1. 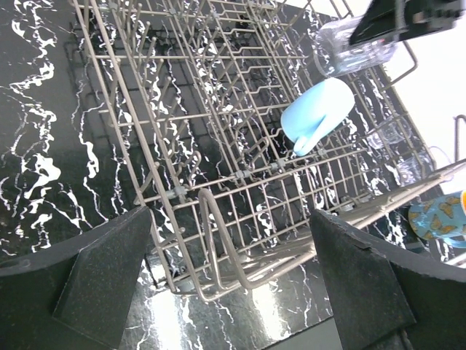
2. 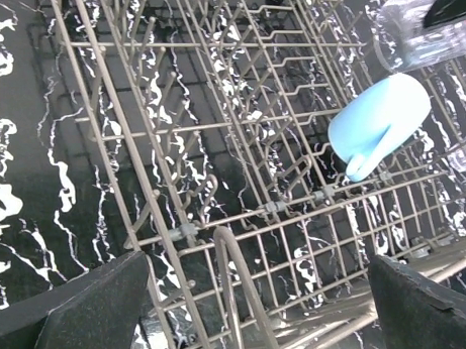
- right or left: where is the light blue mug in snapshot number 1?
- Right
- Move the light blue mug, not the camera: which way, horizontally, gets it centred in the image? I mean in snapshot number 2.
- Left
